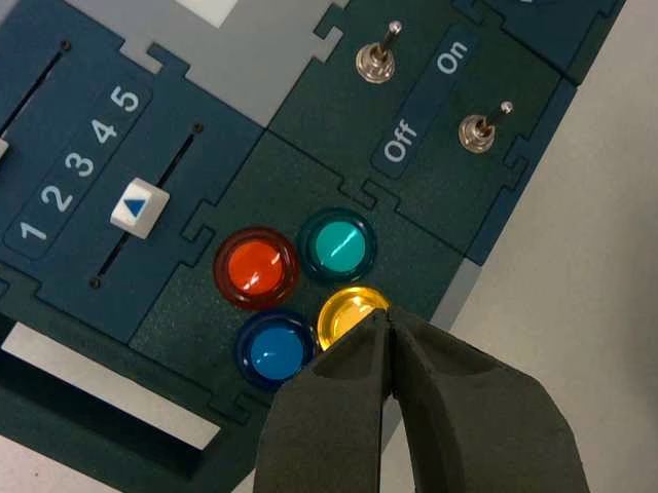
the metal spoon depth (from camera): Not in frame.
the point at <232, 242> depth (from camera): 174 millimeters.
the point at <35, 386> vs the point at <616, 75> farther: The point at <616, 75>.
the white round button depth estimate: Not in the image.
